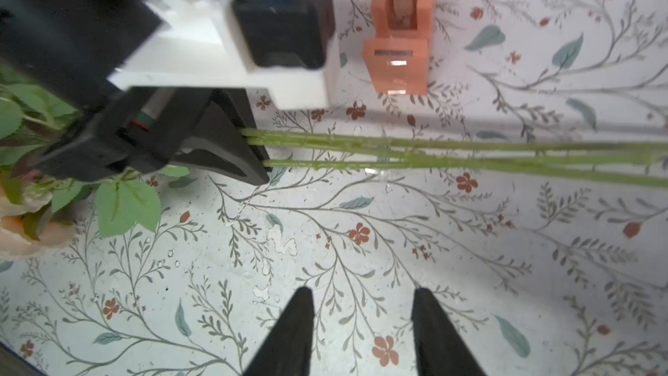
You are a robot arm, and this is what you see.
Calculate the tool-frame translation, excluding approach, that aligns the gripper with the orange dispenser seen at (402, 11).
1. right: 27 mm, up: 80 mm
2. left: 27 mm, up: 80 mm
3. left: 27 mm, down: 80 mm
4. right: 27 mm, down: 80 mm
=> 1.
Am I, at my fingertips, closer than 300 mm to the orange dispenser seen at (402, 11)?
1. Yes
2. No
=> 1.
